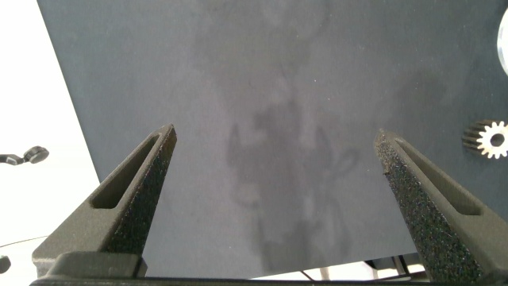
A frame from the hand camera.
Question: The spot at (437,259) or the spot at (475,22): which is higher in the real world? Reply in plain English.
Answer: It's the spot at (437,259).

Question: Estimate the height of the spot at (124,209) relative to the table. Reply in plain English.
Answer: It's 26.5 cm up.

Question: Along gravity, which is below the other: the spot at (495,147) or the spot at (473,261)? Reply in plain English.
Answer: The spot at (495,147) is lower.

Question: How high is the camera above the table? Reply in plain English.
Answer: It's 33.3 cm up.

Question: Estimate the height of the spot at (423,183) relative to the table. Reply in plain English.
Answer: Its height is 24.4 cm.

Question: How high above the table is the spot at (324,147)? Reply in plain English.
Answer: Its height is 0.0 cm.

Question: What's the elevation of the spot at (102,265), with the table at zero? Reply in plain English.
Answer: It's 28.3 cm up.

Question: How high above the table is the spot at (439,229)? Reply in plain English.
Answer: Its height is 25.5 cm.

